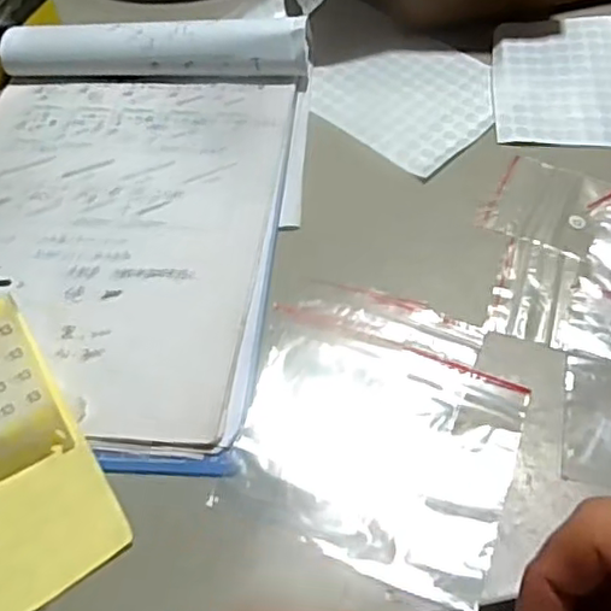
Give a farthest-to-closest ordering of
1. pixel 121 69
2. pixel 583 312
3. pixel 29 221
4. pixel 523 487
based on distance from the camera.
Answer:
pixel 121 69, pixel 29 221, pixel 583 312, pixel 523 487

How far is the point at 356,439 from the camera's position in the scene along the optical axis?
0.359 metres

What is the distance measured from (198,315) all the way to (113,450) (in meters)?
0.080

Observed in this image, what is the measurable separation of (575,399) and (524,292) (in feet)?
0.217

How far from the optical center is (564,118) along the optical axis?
46.7cm

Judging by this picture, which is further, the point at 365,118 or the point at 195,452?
the point at 365,118

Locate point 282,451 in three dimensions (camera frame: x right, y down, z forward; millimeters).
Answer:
(-10, 66, 355)

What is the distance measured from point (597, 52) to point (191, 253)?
32.1 centimetres

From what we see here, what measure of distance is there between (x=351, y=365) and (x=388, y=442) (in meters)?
0.045

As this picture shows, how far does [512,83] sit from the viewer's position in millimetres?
486

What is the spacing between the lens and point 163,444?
36.4cm

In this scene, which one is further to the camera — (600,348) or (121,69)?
(121,69)

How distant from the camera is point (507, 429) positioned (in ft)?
1.166

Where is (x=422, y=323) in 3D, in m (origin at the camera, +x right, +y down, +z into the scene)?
(0.064, 0.009, 0.393)

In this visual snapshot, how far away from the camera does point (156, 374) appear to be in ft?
1.264

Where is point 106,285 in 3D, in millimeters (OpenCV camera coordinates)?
(-111, -14, 417)

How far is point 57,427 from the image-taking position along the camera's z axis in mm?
362

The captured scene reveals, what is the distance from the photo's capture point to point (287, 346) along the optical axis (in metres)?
0.389

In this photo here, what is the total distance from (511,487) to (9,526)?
226mm

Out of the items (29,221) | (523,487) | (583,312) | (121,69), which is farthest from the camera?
(121,69)

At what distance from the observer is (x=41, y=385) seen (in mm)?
361

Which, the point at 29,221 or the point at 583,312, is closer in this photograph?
the point at 583,312

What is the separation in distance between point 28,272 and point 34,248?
0.68 inches
